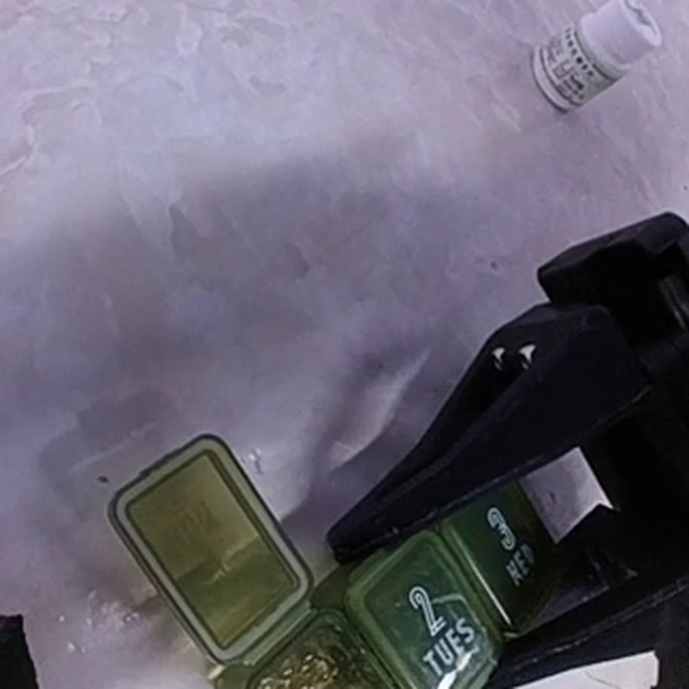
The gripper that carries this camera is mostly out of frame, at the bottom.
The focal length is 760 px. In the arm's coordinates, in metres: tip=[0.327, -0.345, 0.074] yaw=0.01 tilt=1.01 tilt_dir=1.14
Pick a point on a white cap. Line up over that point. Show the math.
White cap: at (621, 30)
Spot straight below the gripper: (208, 644)
Offset right in the picture ≈ 0.144 m
Offset up in the picture ≈ 0.203 m
Picture right, in the arm's axes = (cos(yaw), sin(yaw)) = (cos(0.01), sin(0.01)) = (1.000, 0.010)
Picture up, in the arm's axes = (-sin(yaw), cos(yaw)) = (-0.010, 1.000)
Move = offset right × picture right + offset up × picture up = 0.144 × (1.000, 0.010) + 0.203 × (-0.010, 1.000) = (0.142, 0.204) m
Goal = tip + move = (0.327, -0.345) + (0.142, 0.204) = (0.469, -0.141) m
Distance to move = √(0.142² + 0.204²) = 0.249 m
Lined up to begin with (within 0.02 m)? 0.249 ≥ 0.02, so no
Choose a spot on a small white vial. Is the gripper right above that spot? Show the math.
Small white vial: at (579, 62)
Spot straight below the gripper: (208, 644)
Offset right in the picture ≈ 0.142 m
Offset up in the picture ≈ 0.200 m
Picture right, in the arm's axes = (cos(yaw), sin(yaw)) = (cos(0.01), sin(0.01)) = (1.000, 0.010)
Picture up, in the arm's axes = (-sin(yaw), cos(yaw)) = (-0.010, 1.000)
Move = offset right × picture right + offset up × picture up = 0.142 × (1.000, 0.010) + 0.200 × (-0.010, 1.000) = (0.140, 0.201) m
Goal = tip + move = (0.327, -0.345) + (0.140, 0.201) = (0.467, -0.144) m
Distance to move = √(0.140² + 0.201²) = 0.245 m
Lined up (within 0.02 m)? 0.245 ≥ 0.02, so no
